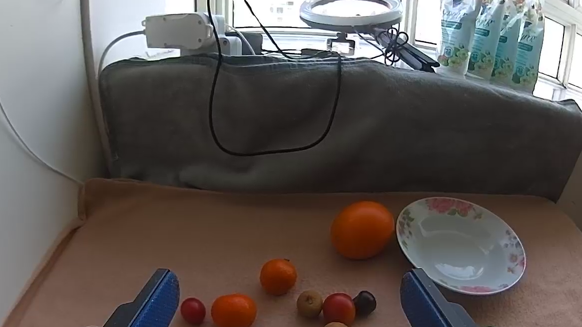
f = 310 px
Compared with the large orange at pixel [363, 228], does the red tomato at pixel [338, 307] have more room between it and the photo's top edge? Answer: yes
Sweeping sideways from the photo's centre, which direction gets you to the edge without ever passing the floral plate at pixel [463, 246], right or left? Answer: left
